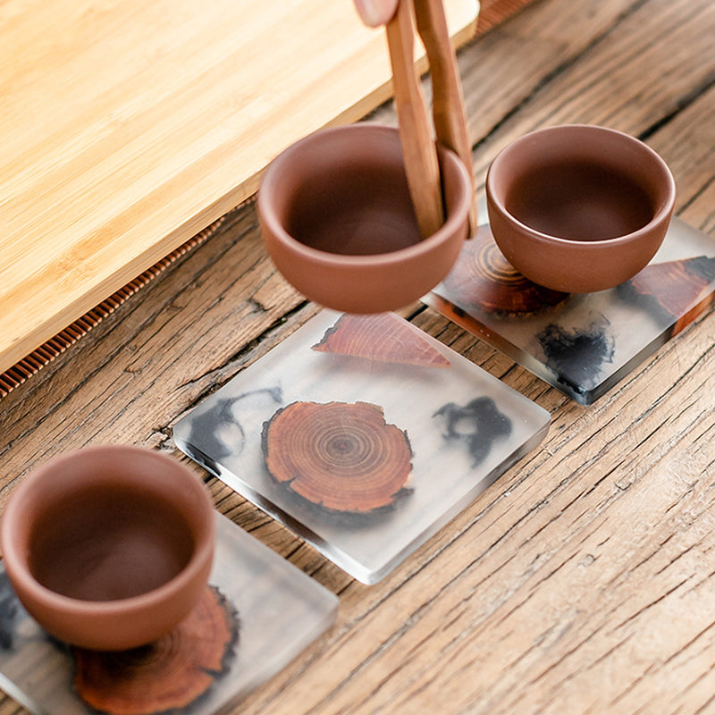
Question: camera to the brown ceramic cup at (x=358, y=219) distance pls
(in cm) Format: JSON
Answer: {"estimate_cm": 53.2}

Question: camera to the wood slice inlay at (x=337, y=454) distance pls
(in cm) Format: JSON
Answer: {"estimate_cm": 56.4}

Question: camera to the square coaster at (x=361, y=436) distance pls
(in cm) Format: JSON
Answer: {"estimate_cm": 57.0}

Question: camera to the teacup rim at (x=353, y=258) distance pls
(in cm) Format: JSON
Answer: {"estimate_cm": 47.2}

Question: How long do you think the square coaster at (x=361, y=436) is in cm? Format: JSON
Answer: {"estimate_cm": 12.8}

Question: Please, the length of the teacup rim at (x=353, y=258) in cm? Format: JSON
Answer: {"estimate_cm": 5.8}

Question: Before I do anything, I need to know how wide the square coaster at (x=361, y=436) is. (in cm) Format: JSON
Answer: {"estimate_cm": 9.1}

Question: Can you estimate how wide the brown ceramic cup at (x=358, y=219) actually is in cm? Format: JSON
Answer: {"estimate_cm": 6.3}

